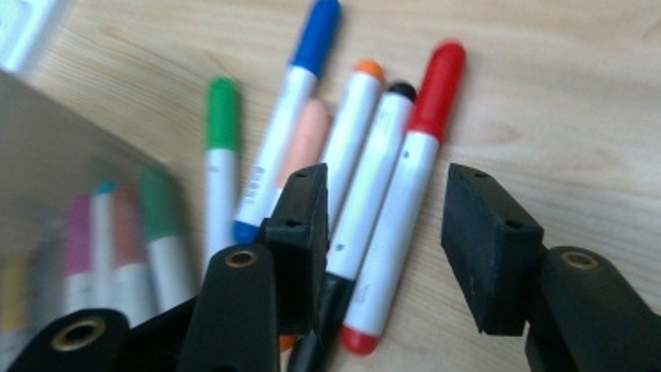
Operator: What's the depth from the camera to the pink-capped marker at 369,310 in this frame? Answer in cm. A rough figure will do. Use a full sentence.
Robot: In camera coordinates, the pink-capped marker at 369,310 has a depth of 15 centimetres.
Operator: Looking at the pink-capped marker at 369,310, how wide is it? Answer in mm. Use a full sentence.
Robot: The pink-capped marker at 369,310 is roughly 13 millimetres across.
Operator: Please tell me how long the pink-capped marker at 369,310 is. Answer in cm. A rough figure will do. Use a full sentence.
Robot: The longest side of the pink-capped marker at 369,310 is approximately 13 centimetres.
